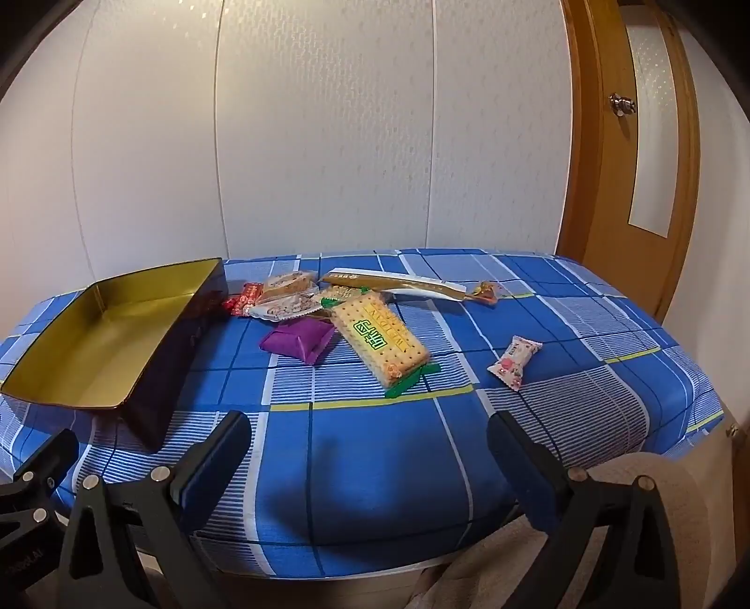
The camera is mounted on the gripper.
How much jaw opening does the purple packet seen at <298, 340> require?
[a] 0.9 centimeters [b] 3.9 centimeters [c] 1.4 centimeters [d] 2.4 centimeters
b
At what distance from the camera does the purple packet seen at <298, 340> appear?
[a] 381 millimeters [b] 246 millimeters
b
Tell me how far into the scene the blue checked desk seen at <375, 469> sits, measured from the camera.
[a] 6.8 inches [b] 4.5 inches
a
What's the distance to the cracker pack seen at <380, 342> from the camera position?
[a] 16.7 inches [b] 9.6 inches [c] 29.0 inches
b
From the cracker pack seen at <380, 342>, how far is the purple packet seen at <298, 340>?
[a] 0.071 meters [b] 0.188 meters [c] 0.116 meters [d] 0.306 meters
a
